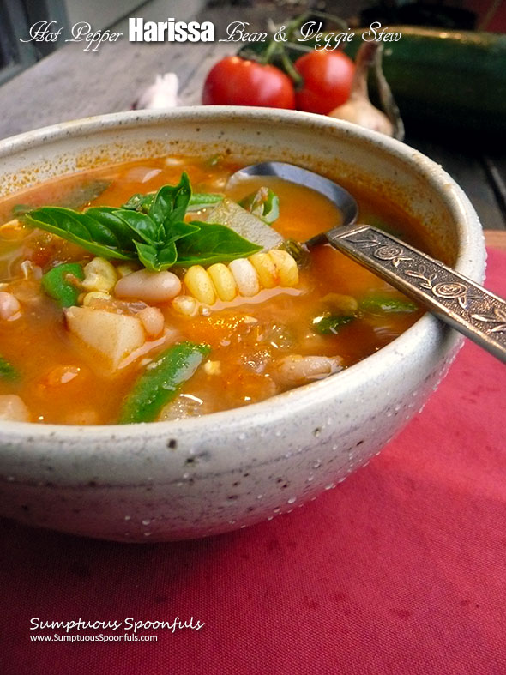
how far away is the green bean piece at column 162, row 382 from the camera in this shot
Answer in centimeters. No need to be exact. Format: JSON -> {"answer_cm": 26}
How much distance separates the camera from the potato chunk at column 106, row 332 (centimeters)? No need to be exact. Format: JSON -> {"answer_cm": 27}
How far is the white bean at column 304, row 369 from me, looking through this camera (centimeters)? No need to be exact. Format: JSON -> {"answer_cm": 26}
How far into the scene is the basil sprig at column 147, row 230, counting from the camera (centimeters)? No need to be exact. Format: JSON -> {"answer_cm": 28}
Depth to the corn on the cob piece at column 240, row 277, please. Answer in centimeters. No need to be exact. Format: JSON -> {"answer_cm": 29}
